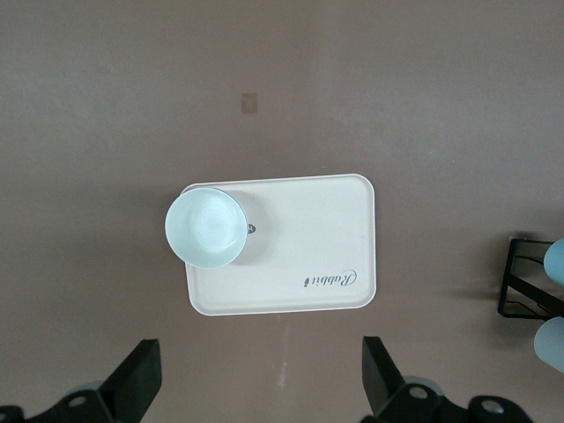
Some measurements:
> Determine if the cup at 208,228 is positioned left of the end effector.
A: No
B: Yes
B
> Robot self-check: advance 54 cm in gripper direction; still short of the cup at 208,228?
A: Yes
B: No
B
